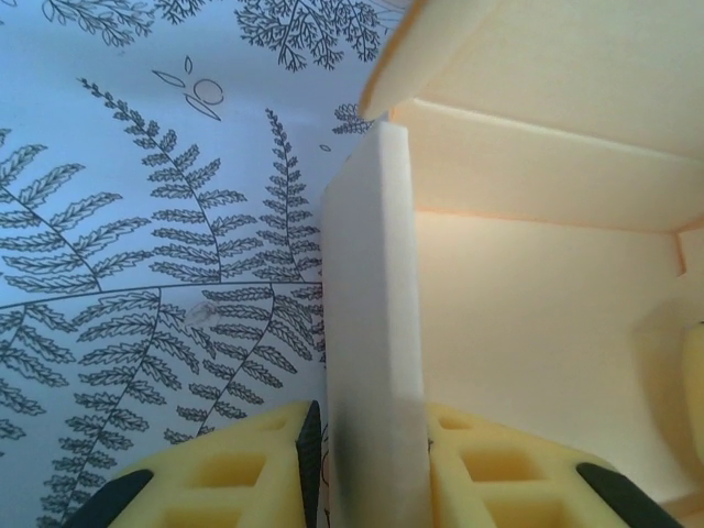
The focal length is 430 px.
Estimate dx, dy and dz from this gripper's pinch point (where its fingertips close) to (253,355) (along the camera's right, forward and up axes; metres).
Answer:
(-0.026, 0.006, 0.013)

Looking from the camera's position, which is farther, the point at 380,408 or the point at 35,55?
the point at 35,55

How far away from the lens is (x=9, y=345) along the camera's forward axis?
0.266 ft

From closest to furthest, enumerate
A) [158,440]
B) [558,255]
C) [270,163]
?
[158,440]
[270,163]
[558,255]

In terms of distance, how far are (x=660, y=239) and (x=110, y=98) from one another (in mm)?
185

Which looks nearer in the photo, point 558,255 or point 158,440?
point 158,440

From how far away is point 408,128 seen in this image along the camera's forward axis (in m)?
0.089

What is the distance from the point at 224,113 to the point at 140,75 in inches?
0.84

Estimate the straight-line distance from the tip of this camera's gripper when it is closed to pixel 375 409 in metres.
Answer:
0.024

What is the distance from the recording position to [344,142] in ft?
0.411

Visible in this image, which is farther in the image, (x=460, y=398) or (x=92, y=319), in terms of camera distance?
(x=460, y=398)

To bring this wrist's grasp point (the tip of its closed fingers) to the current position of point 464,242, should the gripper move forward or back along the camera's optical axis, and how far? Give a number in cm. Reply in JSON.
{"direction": "forward", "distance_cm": 3.3}

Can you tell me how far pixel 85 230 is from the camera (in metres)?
0.091

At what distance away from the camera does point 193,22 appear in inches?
4.47

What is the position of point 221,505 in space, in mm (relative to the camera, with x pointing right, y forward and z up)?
(-18, 57, -32)

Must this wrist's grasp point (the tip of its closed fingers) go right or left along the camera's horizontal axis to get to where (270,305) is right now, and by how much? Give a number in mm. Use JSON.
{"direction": "left", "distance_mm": 23}

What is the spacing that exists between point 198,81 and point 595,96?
0.094m

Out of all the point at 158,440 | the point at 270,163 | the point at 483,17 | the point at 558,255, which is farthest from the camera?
the point at 558,255

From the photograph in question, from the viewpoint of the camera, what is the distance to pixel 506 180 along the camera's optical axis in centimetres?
11.4

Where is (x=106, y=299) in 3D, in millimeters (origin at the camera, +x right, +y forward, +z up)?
(-53, 90, -7)

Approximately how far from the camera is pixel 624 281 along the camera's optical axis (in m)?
0.148

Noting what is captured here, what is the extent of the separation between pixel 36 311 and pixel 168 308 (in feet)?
0.080

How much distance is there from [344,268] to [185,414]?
0.151 feet

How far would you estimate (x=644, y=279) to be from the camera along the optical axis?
152 millimetres

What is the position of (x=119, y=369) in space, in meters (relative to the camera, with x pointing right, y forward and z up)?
(-0.049, 0.088, -0.022)

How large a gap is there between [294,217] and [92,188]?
0.152ft

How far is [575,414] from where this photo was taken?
12.9cm
